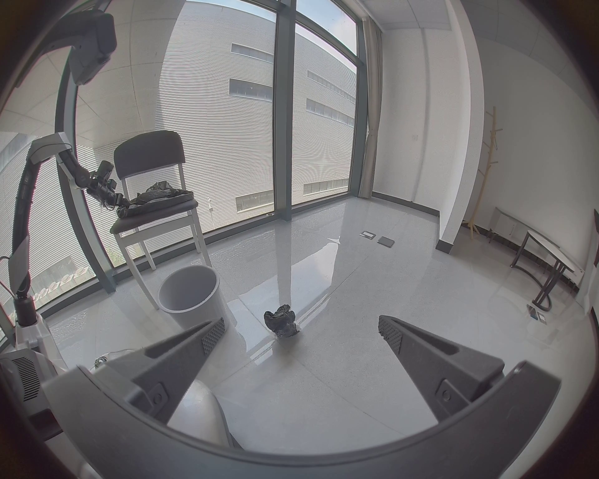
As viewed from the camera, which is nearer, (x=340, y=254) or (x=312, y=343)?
(x=312, y=343)

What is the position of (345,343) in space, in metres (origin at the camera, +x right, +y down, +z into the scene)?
(0.181, 0.402, 0.550)

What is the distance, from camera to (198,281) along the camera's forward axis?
1.872 ft

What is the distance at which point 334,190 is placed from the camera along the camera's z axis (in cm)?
224.9

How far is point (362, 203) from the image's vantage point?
2162mm

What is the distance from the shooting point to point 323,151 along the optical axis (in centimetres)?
177.6

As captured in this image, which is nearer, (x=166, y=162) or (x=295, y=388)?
(x=295, y=388)

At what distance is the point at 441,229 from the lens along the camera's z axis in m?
1.226

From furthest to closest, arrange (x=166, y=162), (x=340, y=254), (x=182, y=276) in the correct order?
(x=340, y=254)
(x=166, y=162)
(x=182, y=276)

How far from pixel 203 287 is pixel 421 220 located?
7.585ft

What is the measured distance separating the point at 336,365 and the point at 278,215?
1306mm

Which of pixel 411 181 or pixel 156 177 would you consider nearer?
pixel 156 177

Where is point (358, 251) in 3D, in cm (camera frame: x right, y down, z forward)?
(42.4, 8.2, 111.5)

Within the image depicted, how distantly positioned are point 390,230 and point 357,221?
1.119 feet

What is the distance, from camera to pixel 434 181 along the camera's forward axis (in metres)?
1.827

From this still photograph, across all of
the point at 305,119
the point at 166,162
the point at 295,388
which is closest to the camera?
the point at 295,388

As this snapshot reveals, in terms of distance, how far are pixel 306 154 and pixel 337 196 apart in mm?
823

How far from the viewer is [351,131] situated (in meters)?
2.027

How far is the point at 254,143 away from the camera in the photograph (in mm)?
1169

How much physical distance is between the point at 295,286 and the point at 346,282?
279 millimetres

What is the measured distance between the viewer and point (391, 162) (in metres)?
2.145

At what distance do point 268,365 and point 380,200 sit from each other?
103.12 inches

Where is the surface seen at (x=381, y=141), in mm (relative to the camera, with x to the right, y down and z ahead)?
(1276, -1528, 2104)
